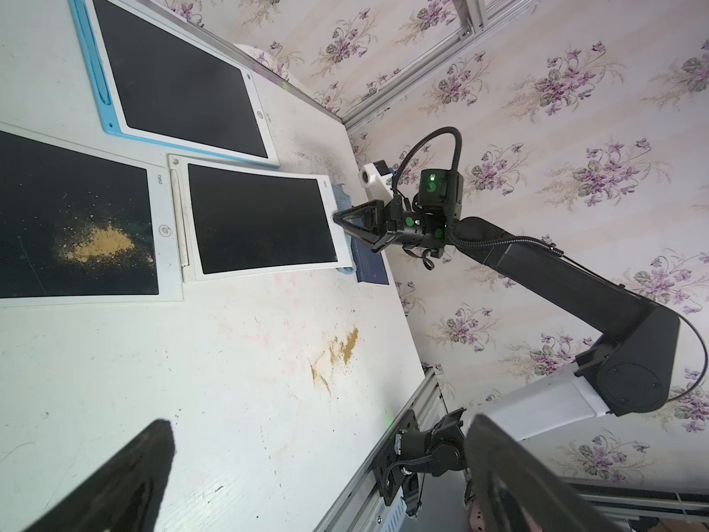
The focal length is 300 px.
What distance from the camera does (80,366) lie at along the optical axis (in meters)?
0.22

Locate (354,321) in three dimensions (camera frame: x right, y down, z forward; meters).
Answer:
(-0.005, 0.104, 0.610)

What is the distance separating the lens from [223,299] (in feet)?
1.18

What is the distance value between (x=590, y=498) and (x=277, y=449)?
749 millimetres

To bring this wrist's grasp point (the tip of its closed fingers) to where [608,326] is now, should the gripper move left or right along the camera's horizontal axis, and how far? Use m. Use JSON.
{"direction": "right", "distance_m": 0.330}

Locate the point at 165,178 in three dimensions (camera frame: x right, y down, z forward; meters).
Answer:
(-0.231, -0.099, 0.336)

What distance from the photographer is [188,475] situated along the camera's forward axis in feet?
0.90

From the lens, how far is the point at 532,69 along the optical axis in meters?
0.74

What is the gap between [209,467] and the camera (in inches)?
11.49

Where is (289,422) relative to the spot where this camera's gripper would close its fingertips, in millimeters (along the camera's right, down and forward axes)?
(-79, 147, 300)

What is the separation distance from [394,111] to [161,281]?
807 millimetres

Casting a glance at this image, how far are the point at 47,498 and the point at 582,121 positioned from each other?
3.270ft

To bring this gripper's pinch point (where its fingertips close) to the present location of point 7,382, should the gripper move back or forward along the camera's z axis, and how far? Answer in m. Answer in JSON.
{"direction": "forward", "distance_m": 0.092}

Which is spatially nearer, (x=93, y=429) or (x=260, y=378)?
(x=93, y=429)

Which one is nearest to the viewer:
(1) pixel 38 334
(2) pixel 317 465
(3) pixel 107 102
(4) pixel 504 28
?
(1) pixel 38 334

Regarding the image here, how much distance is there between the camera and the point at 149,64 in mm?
358

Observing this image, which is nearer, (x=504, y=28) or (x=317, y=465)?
(x=317, y=465)

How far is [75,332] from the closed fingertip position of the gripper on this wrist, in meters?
0.26

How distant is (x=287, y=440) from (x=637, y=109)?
34.88 inches

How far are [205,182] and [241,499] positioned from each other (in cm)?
35.8

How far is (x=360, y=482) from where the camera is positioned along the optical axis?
1.594 feet

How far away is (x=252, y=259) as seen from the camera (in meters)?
0.42

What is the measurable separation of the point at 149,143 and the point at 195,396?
28.0 centimetres

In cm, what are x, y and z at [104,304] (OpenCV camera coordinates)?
(-23.1, 3.3, 25.0)

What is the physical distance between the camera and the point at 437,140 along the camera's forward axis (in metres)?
0.85

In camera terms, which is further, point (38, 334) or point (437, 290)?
point (437, 290)

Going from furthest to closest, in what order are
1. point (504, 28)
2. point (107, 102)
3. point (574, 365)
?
point (504, 28), point (574, 365), point (107, 102)
